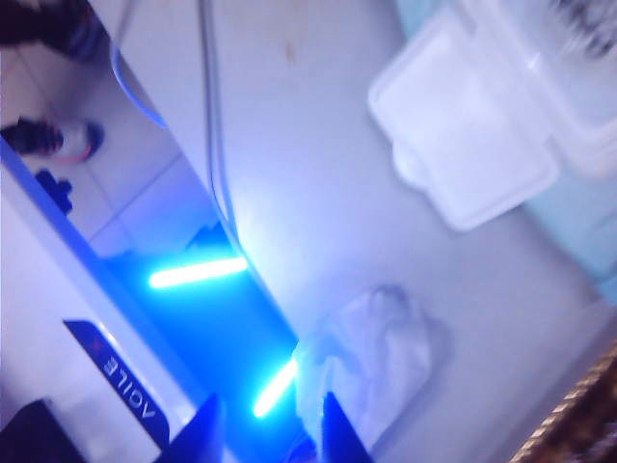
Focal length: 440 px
Point (464, 406) appears at a camera distance of 281 mm.
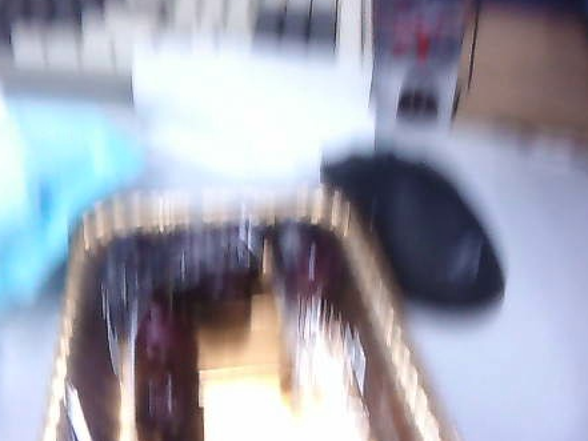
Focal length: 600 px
Point (419, 291) appears at a camera distance of 279 mm.
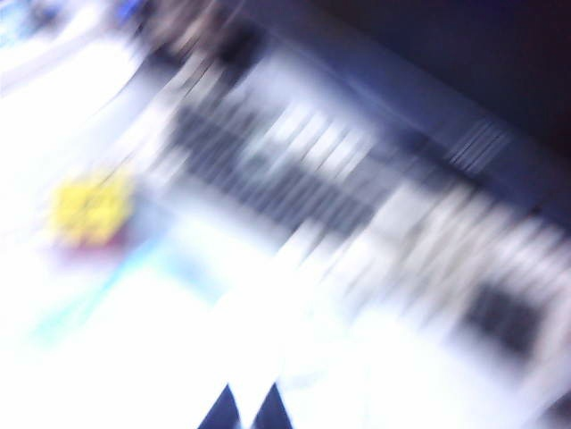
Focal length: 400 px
Point (117, 21) appears at a camera distance of 499 mm.
